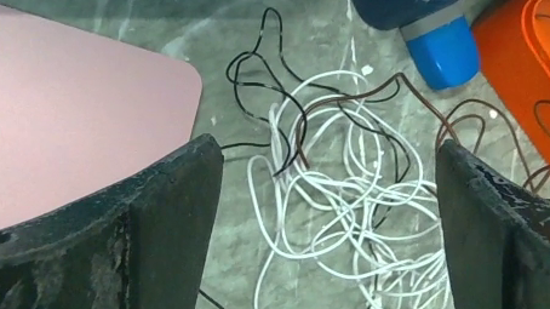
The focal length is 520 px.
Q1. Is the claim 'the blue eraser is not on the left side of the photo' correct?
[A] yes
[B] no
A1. [A]

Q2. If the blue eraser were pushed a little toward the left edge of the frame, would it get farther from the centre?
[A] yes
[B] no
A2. [B]

